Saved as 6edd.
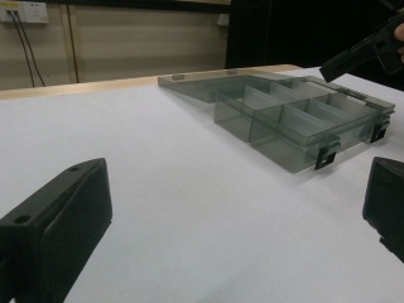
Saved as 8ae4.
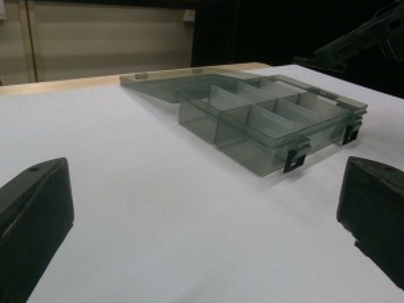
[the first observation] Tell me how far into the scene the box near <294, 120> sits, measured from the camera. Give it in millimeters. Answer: It's 294 mm away.
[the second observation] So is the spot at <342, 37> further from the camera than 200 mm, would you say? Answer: Yes
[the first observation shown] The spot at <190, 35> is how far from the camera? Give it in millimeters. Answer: 1690 mm, roughly.
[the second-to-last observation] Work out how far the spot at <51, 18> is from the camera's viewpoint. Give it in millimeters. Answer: 1230 mm, roughly.
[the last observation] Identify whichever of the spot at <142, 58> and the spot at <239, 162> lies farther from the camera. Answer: Farther: the spot at <142, 58>
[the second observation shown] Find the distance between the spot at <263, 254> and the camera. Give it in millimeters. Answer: 192 mm.
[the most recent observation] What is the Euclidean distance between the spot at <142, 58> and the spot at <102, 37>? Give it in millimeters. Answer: Around 284 mm, point to point.
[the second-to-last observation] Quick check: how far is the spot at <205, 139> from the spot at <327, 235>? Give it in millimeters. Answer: Approximately 154 mm.
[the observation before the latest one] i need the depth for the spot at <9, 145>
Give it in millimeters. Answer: 254 mm.
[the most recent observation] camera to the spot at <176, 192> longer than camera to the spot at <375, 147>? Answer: No
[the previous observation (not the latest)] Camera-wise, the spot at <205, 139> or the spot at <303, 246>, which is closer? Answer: The spot at <303, 246> is closer.
